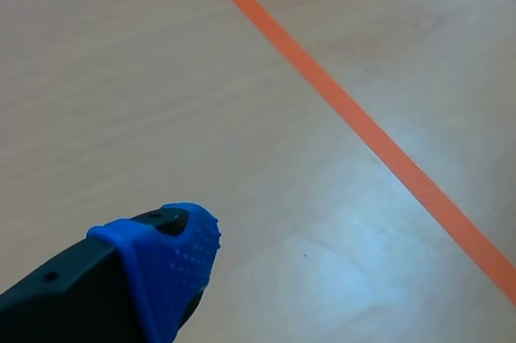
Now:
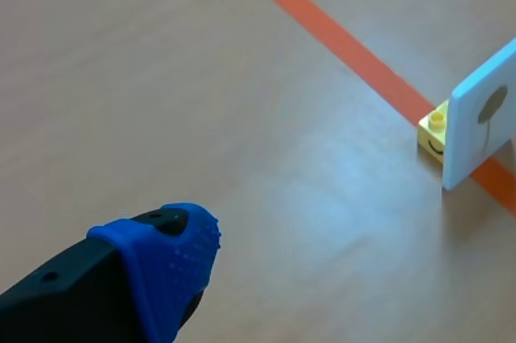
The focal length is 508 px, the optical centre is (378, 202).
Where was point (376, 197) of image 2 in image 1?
[390, 271]
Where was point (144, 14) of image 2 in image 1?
[209, 93]
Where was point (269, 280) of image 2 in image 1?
[289, 334]
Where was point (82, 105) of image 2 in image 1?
[147, 164]
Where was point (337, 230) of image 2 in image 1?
[354, 296]
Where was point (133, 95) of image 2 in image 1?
[191, 160]
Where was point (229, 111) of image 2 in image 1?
[271, 183]
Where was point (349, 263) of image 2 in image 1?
[361, 327]
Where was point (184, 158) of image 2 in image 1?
[228, 219]
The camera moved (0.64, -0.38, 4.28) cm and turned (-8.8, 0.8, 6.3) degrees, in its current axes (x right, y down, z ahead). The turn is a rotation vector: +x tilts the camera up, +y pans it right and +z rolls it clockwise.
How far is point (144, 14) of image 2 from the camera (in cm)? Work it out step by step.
Same point in image 1: (209, 93)
Lens distortion: small
Without the rotation = (209, 93) rotated by (8.8, -0.8, -6.3) degrees = (178, 28)
Shift in x = 178 - 144 = 34 px
Pixels from centre = 178 - 378 = -200 px
Depth = (focal length * move right - pixels from centre * move ahead) / shift = (508 * 0.64 - (-200) * 4.28) / 34 = (325.12 - (-856)) / 34 = 1181.12 / 34 = 34.7 cm
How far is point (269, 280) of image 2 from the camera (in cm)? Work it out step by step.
Same point in image 1: (289, 334)
Lens distortion: small
Without the rotation = (289, 334) rotated by (8.8, -0.8, -6.3) degrees = (295, 263)
Shift in x = 295 - 269 = 26 px
Pixels from centre = 295 - 378 = -83 px
Depth = (focal length * move right - pixels from centre * move ahead) / shift = (508 * 0.64 - (-83) * 4.28) / 26 = (325.12 - (-355.24)) / 26 = 680.36 / 26 = 26.2 cm
